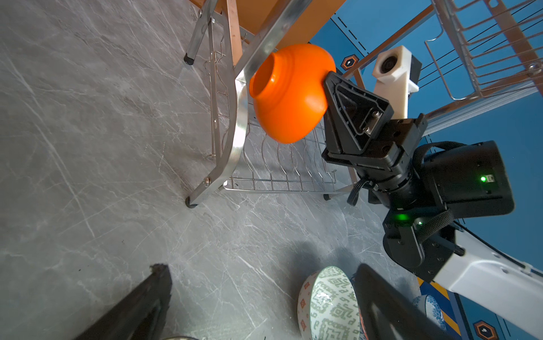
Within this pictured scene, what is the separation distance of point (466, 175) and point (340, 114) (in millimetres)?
146

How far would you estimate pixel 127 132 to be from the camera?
23.6 cm

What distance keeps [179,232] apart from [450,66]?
0.783 m

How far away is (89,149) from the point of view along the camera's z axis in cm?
20.8

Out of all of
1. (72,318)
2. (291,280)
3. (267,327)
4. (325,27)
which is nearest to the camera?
(72,318)

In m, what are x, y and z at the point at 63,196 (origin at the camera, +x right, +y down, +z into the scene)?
(-0.195, 0.028, 0.184)

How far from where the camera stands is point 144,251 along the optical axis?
0.209m

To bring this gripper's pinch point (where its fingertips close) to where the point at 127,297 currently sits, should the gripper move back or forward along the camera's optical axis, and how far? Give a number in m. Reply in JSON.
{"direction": "back", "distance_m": 0.024}

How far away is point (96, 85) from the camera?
0.231 meters

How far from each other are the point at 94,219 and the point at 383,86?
0.355 metres

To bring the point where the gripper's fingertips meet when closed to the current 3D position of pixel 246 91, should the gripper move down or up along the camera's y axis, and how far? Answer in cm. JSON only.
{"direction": "up", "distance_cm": 11.1}

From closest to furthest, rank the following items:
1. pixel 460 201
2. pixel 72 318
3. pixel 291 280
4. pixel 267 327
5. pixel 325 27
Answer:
pixel 72 318 → pixel 460 201 → pixel 267 327 → pixel 291 280 → pixel 325 27

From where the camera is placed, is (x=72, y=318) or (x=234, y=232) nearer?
(x=72, y=318)

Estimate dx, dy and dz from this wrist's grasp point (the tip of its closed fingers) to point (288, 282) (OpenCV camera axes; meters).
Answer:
(0.040, 0.125, 0.216)

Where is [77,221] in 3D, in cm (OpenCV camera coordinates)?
(-18.2, 5.0, 18.5)

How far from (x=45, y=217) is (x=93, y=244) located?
45 mm

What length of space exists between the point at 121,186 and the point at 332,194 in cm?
39.3

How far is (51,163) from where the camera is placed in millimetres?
187

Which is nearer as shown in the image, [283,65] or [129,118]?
[283,65]

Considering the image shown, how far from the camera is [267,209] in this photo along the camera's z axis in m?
0.330

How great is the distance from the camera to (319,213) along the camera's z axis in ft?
1.356

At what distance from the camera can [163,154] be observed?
0.253 metres

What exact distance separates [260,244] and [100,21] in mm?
372

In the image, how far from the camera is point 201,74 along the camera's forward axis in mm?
335

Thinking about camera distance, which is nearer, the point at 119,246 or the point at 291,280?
the point at 119,246

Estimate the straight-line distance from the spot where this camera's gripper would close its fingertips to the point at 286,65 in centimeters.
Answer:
17.6

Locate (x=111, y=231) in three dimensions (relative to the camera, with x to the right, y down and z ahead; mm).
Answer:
(-159, 63, 198)
